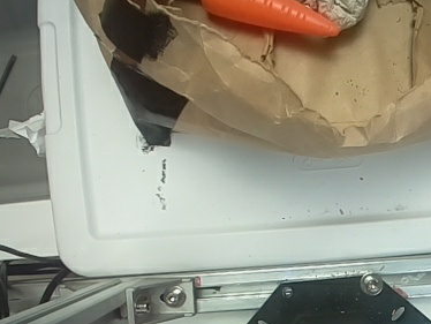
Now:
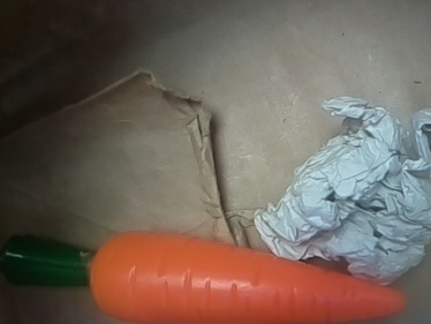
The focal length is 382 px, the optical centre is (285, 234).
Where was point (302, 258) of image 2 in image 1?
[300, 3]
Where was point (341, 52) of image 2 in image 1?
out of view
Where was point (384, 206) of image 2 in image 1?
out of view
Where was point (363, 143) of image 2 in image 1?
out of view
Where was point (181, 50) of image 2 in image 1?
out of view
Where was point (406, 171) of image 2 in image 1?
out of view
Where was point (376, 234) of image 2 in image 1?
out of view
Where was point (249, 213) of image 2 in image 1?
out of view
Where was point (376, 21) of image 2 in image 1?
out of view
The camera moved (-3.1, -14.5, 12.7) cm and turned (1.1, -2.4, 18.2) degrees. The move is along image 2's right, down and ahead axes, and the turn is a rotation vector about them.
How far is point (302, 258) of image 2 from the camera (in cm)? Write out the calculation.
Match in image 1: (300, 3)
Lens distortion: too large to triangulate
Depth ≈ 10.9 cm
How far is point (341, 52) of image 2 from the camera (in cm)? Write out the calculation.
Match in image 1: out of view, so can't triangulate
Depth ≈ 12.0 cm
